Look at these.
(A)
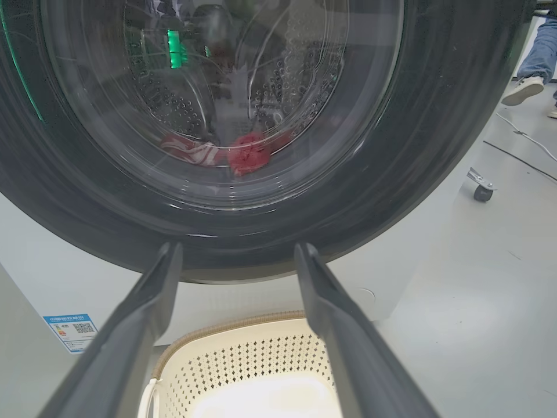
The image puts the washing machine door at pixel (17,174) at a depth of 20 cm.
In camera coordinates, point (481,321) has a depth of 61 cm.
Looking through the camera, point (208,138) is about 33 cm away.
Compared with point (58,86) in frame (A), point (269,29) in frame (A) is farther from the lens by 5 cm.
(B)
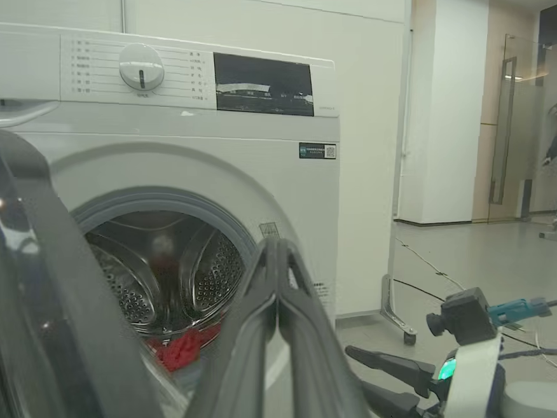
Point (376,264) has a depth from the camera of 123 cm.
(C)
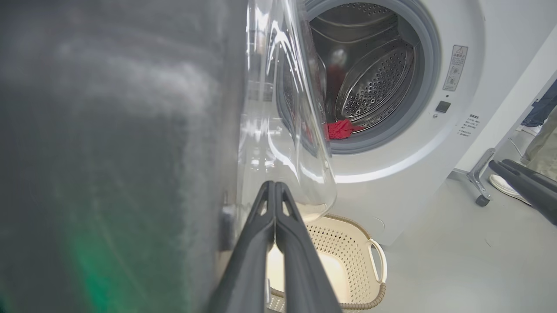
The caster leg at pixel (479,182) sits 99 cm from the camera.
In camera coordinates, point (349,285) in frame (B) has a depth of 121 cm.
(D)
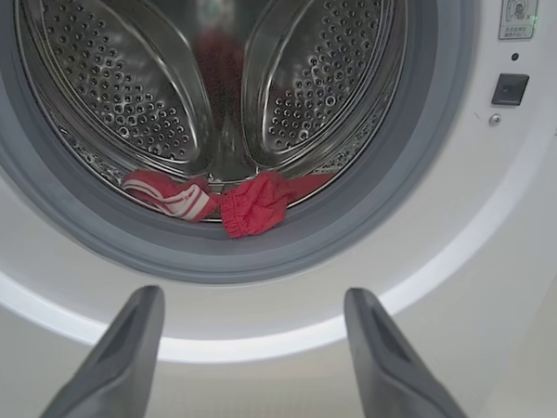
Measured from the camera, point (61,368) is 37 cm away.
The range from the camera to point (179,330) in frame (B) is 51 cm.
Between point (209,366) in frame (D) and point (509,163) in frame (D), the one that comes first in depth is point (509,163) in frame (D).
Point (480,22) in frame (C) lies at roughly 31 cm from the camera.
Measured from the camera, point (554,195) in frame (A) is 101 cm away.
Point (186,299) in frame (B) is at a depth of 51 cm.
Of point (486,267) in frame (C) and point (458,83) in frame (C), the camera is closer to point (458,83) in frame (C).
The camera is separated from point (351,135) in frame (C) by 51 cm.
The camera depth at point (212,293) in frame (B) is 50 cm.
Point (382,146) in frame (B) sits 113 cm from the camera.
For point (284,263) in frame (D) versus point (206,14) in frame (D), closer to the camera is point (284,263) in frame (D).
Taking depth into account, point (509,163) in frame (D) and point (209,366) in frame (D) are 29 cm apart.
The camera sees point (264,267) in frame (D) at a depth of 37 cm.
